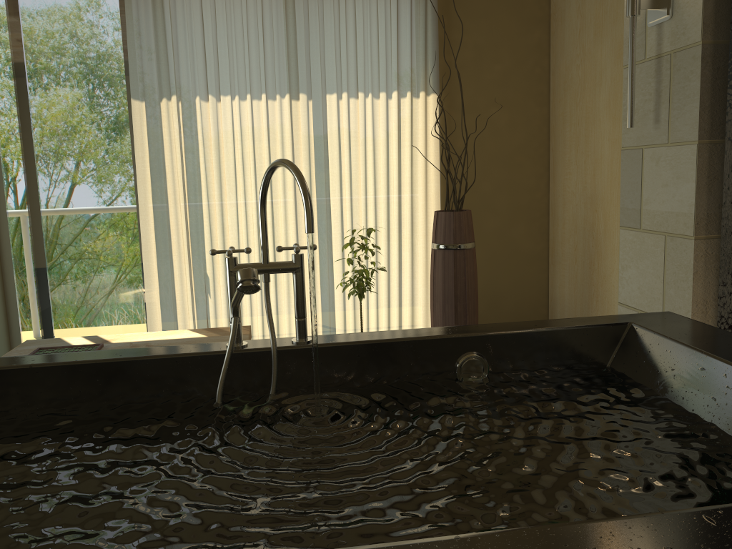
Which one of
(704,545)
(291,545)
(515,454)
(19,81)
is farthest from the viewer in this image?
(19,81)

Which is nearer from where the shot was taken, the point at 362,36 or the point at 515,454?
the point at 515,454

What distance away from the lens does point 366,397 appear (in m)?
1.51

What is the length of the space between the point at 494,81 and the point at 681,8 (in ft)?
5.74

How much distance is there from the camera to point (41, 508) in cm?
105

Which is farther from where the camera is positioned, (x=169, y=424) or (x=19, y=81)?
(x=19, y=81)

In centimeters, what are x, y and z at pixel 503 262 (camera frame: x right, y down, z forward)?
(86, -1, 395)

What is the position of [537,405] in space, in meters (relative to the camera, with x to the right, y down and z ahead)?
(0.39, 0.32, 1.43)

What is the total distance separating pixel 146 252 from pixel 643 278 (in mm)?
2602

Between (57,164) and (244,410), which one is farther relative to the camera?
(57,164)

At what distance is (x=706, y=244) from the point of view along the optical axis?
2091 millimetres

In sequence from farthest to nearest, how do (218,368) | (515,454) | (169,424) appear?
(218,368) → (169,424) → (515,454)

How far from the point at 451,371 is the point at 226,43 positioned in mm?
2607

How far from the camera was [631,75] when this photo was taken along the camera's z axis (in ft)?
7.22

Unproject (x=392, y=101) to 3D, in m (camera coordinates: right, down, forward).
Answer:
(0.15, -0.95, 3.68)

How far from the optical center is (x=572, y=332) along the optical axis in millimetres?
1676

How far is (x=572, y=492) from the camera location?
41.1 inches

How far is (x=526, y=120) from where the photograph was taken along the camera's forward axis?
12.6 feet

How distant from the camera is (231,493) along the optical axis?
1.08 m

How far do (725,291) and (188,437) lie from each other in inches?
65.0

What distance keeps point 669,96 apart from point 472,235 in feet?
3.81

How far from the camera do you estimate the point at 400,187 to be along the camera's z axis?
3.75m

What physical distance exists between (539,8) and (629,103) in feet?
6.00
